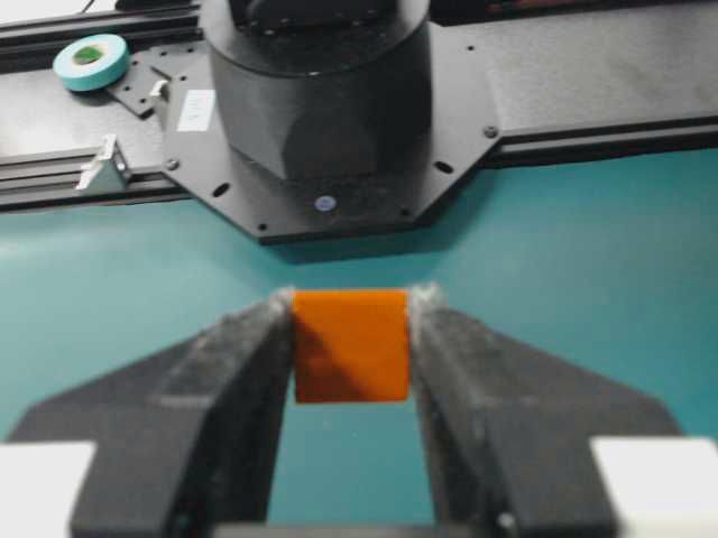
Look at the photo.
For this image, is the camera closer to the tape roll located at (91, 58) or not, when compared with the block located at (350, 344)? No.
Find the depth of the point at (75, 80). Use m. About 0.530m.
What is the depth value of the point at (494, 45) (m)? About 0.539m.
